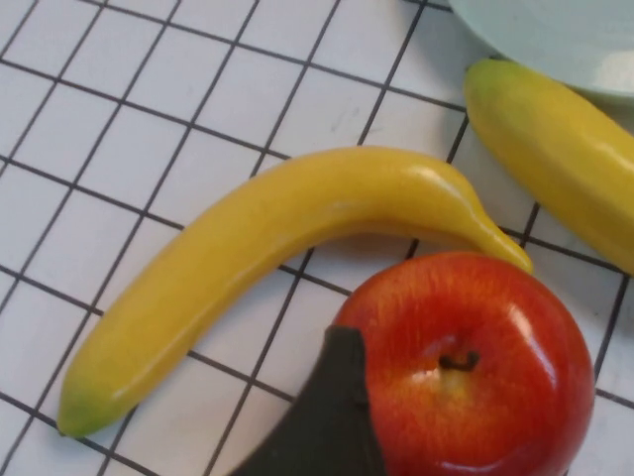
Is it the spot at pixel 520,176 or the spot at pixel 455,39 that's closer to the camera? spot at pixel 520,176
Is it the spot at pixel 172,407 or the spot at pixel 203,56 that's closer to the camera? spot at pixel 172,407
Is it the spot at pixel 627,365 or the spot at pixel 29,25 that's closer to the camera? spot at pixel 627,365
How far apart are the spot at pixel 520,176 and the spot at pixel 172,385 in real space, point to point in inches? Leave out the unit. 6.4
Need depth of the spot at pixel 172,385 from the camera. [inches] Leave out the unit. 9.7
how far away is the spot at pixel 172,407 from the spot at pixel 455,39
[inches] Leave out the unit. 8.0
